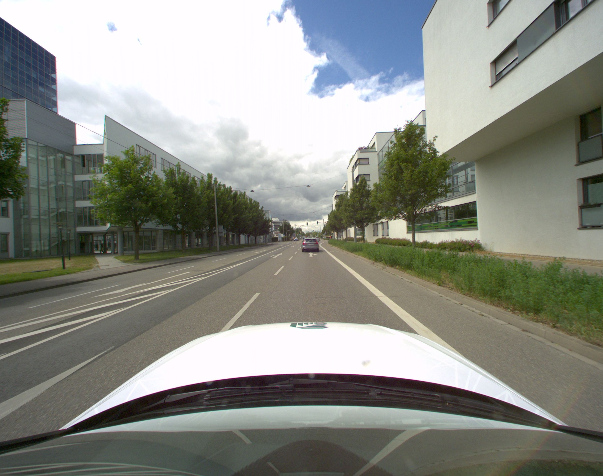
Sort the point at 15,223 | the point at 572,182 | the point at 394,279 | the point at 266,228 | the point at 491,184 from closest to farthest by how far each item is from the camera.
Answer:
the point at 394,279
the point at 572,182
the point at 491,184
the point at 15,223
the point at 266,228

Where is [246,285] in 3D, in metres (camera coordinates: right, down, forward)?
(-1.87, 1.55, 7.19)

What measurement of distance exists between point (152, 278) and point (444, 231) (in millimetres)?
22453

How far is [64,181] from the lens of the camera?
30.5 meters

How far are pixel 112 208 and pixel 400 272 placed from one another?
71.3ft

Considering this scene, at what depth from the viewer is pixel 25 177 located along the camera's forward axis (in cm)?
1176

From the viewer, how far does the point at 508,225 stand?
1397 cm

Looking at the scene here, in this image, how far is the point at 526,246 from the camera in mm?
12907

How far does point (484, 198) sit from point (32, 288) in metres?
25.0

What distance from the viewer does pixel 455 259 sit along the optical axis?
8.21 metres

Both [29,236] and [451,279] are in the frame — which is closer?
[451,279]

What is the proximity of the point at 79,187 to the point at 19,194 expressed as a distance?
2999cm

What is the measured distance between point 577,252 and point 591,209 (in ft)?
6.51

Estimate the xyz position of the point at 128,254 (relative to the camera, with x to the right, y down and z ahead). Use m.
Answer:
(-20.93, 2.13, 26.65)

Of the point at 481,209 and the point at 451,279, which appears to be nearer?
the point at 451,279

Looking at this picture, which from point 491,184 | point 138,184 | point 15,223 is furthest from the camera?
point 15,223

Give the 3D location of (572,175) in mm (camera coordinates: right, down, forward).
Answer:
(12385, -2810, 10486)

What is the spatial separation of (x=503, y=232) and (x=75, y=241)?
158 ft

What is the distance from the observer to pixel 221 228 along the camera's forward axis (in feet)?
109

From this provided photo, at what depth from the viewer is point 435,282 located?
6.51 meters

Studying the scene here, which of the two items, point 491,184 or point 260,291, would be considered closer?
point 260,291

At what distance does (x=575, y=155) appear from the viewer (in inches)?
407

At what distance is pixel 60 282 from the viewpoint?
10421mm
